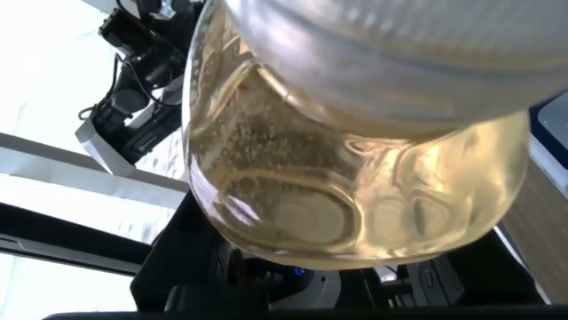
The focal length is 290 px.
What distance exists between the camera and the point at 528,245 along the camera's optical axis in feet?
1.040

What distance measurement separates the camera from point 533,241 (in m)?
0.314

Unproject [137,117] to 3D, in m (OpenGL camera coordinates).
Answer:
(-0.257, 0.072, -0.511)

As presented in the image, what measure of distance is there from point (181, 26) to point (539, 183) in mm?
515

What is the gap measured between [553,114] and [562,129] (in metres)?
0.019

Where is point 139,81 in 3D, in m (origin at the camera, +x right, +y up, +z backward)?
(-0.221, 0.120, -0.448)

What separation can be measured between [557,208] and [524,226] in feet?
0.118

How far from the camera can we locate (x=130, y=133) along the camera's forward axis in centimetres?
52.1

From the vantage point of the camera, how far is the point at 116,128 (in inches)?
20.12

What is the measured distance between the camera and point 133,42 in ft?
1.367

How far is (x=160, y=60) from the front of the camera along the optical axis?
17.35 inches

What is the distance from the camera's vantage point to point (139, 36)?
417 millimetres

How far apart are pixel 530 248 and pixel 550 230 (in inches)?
1.08

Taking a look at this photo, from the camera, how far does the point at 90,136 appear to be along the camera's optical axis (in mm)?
503

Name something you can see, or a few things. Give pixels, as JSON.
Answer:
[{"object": "backlit bottle", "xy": [356, 196]}]
